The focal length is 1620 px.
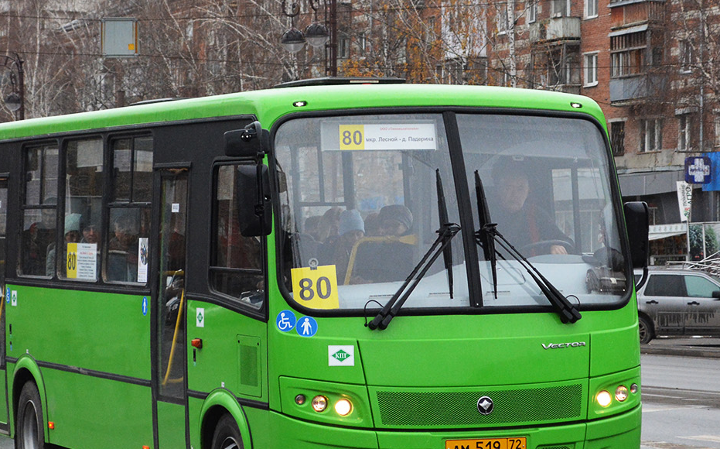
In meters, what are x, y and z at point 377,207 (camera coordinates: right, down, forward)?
(0.09, -0.09, 8.64)

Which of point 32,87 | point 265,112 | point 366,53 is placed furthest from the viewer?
point 32,87

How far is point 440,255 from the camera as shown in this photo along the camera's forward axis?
28.3 ft

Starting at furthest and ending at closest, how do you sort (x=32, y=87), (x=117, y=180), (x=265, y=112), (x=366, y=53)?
(x=32, y=87)
(x=366, y=53)
(x=117, y=180)
(x=265, y=112)

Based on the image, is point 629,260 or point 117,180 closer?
point 629,260

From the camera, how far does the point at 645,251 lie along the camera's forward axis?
9422 millimetres

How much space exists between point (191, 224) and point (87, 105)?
60.7m

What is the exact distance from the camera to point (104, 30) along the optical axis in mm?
35822

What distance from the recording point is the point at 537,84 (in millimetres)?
58030

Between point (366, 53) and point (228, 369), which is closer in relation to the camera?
point (228, 369)

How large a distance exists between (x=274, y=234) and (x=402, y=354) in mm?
952

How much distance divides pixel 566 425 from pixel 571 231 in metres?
1.09

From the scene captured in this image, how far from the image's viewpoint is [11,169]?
12.8 meters

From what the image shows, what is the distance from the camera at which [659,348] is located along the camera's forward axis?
109 feet

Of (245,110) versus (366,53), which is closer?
(245,110)

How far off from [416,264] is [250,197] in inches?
37.5

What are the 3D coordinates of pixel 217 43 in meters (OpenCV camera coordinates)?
(-5.27, -6.69, 60.06)

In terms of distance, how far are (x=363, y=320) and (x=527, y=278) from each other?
3.15 ft

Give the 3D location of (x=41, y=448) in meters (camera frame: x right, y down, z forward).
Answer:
(-2.35, 1.65, 11.93)

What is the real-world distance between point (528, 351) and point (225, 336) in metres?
1.74

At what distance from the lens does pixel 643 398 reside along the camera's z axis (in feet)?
67.1

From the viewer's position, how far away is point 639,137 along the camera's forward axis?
58.2m

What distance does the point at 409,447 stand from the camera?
27.3 feet
